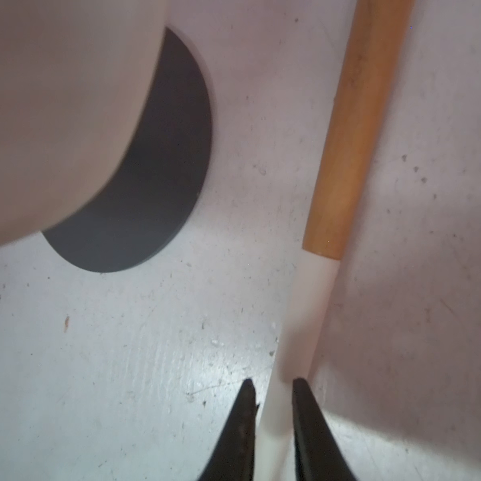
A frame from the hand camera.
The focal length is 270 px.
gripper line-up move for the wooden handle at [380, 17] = right 38 mm, then up 112 mm
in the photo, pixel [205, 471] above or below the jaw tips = below
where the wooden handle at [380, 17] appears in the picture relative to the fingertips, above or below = above
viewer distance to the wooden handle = 98 mm
